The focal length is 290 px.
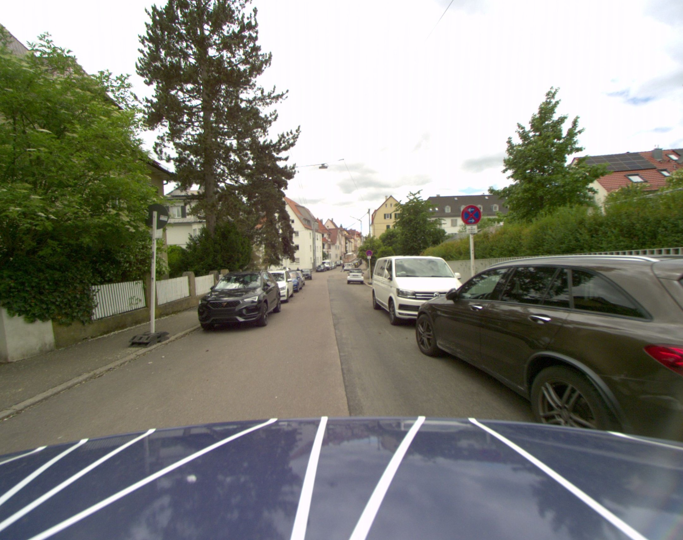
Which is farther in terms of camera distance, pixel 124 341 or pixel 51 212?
pixel 124 341

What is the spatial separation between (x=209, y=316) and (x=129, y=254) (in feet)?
10.1

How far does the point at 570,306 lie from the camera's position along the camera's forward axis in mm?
2512

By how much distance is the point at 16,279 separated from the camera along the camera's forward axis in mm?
5039

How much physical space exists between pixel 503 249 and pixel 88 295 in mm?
12015

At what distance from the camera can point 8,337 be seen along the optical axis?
4.76m

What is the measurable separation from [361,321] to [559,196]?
11.1 meters

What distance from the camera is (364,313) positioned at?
10.8m

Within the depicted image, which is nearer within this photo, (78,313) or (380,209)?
(78,313)

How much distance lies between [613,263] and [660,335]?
585 cm

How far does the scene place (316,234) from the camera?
2717 inches

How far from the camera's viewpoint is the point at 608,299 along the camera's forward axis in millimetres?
2263

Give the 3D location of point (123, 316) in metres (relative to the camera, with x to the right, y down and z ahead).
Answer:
(-6.18, 1.32, 7.74)

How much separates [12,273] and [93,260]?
70.4 inches

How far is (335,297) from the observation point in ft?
54.2

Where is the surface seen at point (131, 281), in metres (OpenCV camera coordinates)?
(-6.29, 0.35, 8.20)

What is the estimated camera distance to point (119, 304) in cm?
764

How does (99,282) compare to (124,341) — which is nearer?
(124,341)

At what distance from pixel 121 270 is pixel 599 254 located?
11.8 m

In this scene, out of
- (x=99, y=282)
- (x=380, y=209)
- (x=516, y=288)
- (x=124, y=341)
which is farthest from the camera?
(x=380, y=209)

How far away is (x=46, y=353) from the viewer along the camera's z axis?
537 cm

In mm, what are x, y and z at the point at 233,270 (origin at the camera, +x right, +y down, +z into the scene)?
(-6718, 10, 17286)

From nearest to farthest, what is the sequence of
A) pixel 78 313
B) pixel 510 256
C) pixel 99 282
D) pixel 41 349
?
1. pixel 41 349
2. pixel 78 313
3. pixel 99 282
4. pixel 510 256
